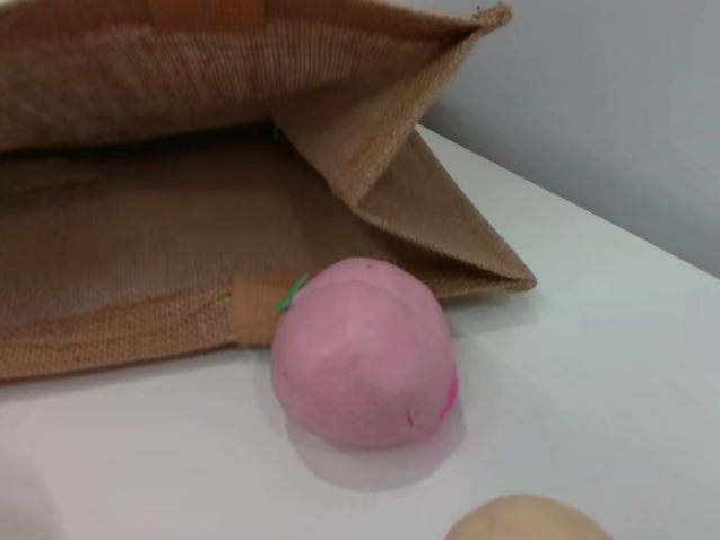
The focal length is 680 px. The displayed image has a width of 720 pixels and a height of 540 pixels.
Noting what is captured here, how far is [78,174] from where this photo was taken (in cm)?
36.7

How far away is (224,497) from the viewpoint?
0.714ft

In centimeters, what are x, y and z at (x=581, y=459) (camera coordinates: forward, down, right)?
(22.8, 6.3, 7.3)

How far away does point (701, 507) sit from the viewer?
0.213 m

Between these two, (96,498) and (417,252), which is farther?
(417,252)

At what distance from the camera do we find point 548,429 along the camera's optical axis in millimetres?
237

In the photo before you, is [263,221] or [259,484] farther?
[263,221]

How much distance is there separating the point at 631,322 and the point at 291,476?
152 mm

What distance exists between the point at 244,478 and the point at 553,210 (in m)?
0.209

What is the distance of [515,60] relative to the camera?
0.387m

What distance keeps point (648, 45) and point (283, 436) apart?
0.804 feet

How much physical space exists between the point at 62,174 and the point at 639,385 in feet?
0.980

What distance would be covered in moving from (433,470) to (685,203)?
0.203 metres

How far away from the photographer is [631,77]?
336 mm

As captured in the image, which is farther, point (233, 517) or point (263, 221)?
point (263, 221)

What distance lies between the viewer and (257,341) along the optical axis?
26.6 centimetres

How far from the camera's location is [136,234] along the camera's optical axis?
1.053ft

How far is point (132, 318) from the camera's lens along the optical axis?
27.7 cm

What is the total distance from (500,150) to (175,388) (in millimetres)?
255

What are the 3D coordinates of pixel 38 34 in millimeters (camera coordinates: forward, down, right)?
(247, -84, -114)

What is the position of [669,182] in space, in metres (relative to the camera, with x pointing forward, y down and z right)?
(0.341, -0.043, 0.153)
